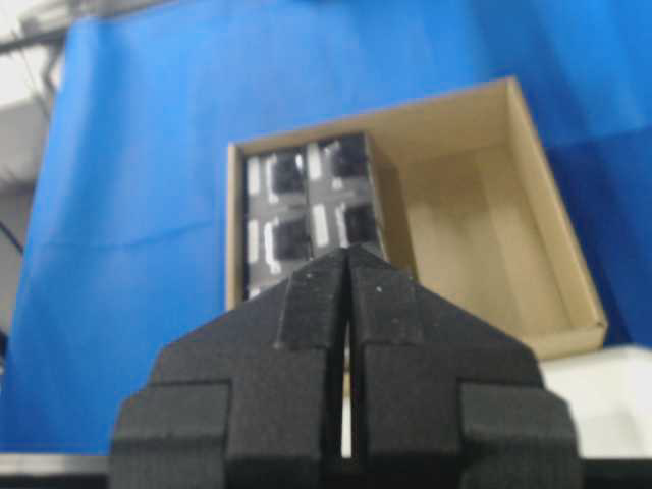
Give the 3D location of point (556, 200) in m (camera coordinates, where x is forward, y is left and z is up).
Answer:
(0.403, -0.143, 0.032)

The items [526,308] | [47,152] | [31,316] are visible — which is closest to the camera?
[526,308]

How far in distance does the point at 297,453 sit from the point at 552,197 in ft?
1.204

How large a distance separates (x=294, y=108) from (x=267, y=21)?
0.137 meters

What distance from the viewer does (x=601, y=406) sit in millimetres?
397

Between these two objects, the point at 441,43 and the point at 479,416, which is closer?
the point at 479,416

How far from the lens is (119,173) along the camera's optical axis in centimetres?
61.7

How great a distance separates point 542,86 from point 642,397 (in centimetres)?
27.6

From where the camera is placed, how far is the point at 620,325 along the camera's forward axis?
0.425 m

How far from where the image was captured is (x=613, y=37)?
21.95 inches

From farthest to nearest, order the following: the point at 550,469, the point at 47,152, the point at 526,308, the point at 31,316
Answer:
the point at 47,152 > the point at 31,316 > the point at 526,308 > the point at 550,469

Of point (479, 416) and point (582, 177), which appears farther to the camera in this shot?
point (582, 177)

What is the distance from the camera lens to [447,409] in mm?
79

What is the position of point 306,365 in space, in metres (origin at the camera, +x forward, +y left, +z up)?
(0.089, 0.002, -0.015)

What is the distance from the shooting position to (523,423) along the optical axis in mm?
78

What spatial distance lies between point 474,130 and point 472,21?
5.98 inches

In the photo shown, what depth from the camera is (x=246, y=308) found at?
108mm

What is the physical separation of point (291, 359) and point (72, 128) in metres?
0.646

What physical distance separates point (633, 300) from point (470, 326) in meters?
0.380

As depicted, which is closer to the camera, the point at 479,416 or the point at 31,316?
the point at 479,416

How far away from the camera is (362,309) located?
0.110 metres

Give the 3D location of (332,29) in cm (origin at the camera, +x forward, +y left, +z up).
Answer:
(65.4, -1.1, 22.2)

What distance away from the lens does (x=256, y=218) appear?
19.05 inches
